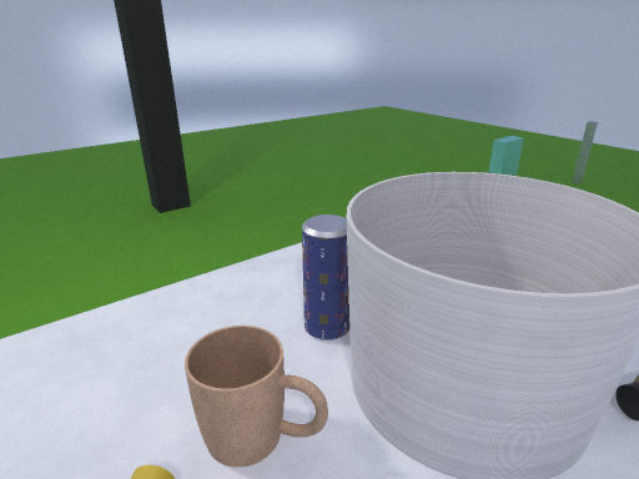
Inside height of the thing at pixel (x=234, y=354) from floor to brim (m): 0.084
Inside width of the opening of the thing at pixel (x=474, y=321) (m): 0.233
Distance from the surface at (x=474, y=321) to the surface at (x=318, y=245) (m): 0.196
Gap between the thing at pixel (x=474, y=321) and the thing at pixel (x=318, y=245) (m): 0.014
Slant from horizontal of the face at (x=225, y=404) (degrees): 89
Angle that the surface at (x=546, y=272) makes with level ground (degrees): 87
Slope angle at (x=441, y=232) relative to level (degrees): 87
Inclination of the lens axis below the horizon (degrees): 26
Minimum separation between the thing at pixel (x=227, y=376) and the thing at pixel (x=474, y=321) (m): 0.045
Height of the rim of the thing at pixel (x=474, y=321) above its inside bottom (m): 0.169
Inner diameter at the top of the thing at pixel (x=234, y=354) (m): 0.070
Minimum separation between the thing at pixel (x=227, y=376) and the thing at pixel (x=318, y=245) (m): 0.101
